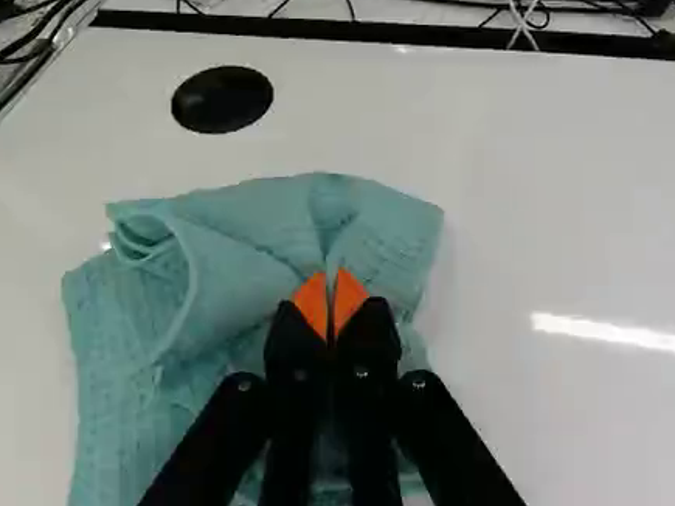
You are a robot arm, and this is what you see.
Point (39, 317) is 0.0 cm above the table.
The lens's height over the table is 20.7 cm.
